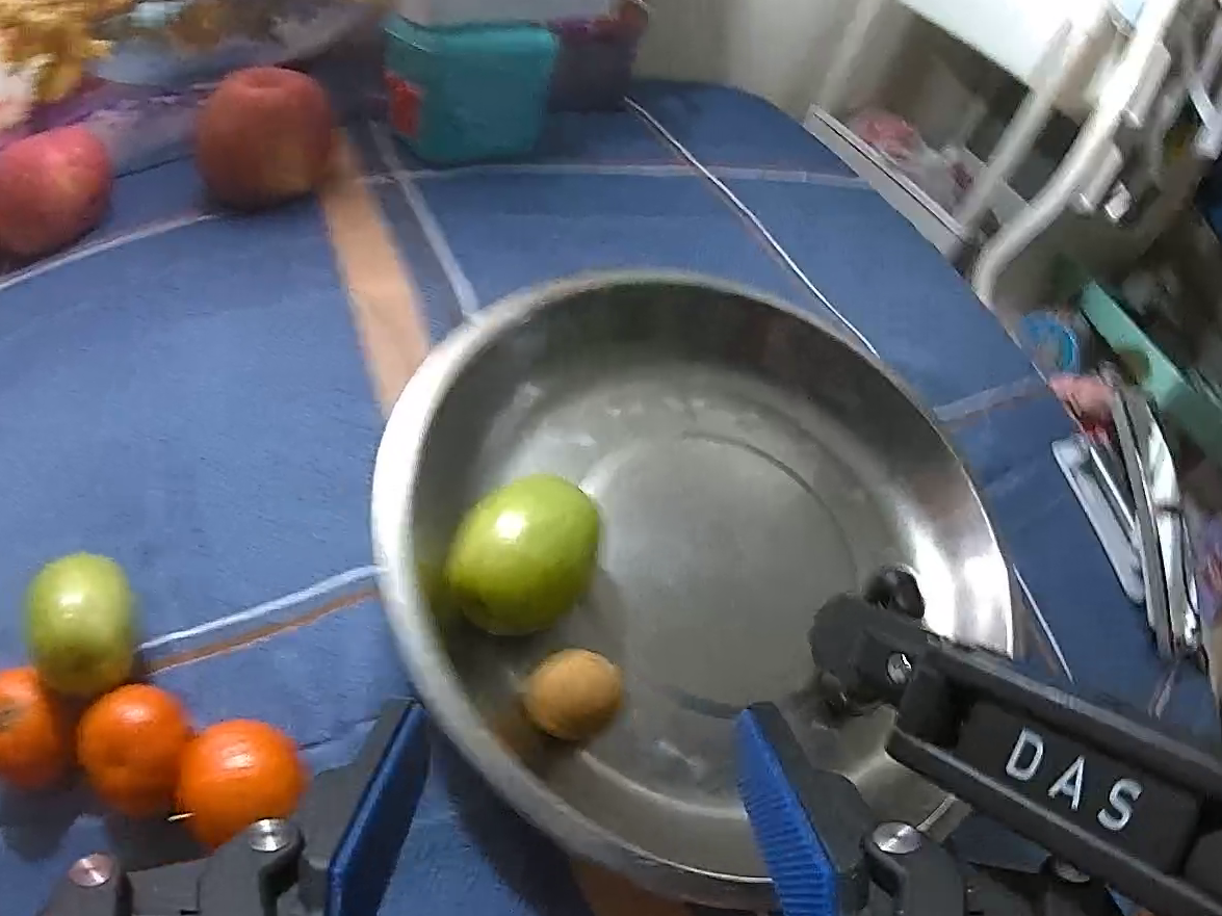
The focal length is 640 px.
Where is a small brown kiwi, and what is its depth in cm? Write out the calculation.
Position in the image: (572, 692)
Edges: (537, 729), (608, 659)
Span in pixels = sqrt((608 - 537)**2 + (729 - 659)**2) = 100 px
Actual span ~ 2.8 cm
Depth = focal length * actual span / span in pixels = 640 * 2.8 / 100 = 17.9 cm
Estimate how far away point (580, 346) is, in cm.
23.8
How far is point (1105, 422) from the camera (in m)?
0.33
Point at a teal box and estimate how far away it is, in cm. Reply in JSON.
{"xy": [471, 86], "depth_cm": 26.9}
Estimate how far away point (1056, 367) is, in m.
0.37
